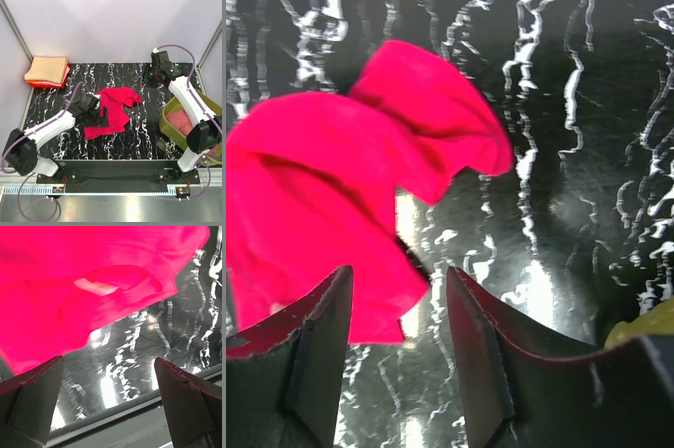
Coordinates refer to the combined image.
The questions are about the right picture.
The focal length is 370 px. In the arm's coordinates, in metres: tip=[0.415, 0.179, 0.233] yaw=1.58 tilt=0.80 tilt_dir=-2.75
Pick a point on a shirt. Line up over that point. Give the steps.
Shirt: pixel (315, 205)
Where the gripper would land: (481, 217)
Error right in the image: about -0.160 m
Error up in the image: about 0.010 m
Image right, in the arm's axes = (cos(yaw), sin(yaw)) = (cos(1.58), sin(1.58)) = (-0.009, 1.000)
Image up, in the arm's axes = (-sin(yaw), cos(yaw)) = (-1.000, -0.009)
Move = error right * image right + error up * image up = -0.160 * (-0.009, 1.000) + 0.010 * (-1.000, -0.009) = (-0.009, -0.160) m
New position = tip + move = (0.415, 0.179) + (-0.009, -0.160) = (0.406, 0.019) m
Distance to move = sqrt((-0.009)^2 + (-0.160)^2) = 0.160 m
Lined up before the move (within 0.02 m)? 0.160 >= 0.02, so no
